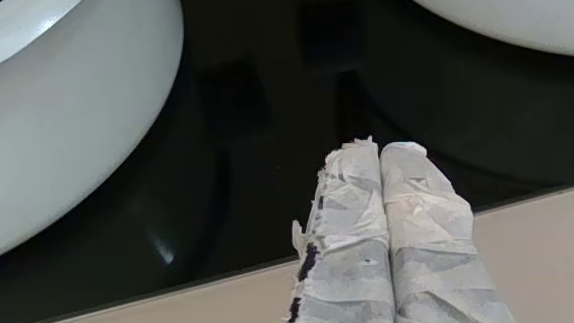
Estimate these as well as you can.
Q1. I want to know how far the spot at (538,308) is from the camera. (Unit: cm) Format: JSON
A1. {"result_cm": 28.2}

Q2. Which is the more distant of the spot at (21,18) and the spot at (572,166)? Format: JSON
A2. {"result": "spot at (572,166)"}

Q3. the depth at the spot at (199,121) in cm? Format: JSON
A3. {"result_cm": 37.1}

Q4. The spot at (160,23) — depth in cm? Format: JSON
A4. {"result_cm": 34.7}

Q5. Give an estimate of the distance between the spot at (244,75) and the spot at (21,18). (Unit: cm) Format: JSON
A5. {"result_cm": 16.0}

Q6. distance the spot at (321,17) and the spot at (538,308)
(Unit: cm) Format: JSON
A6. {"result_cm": 22.6}

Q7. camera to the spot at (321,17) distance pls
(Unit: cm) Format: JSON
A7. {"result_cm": 42.1}

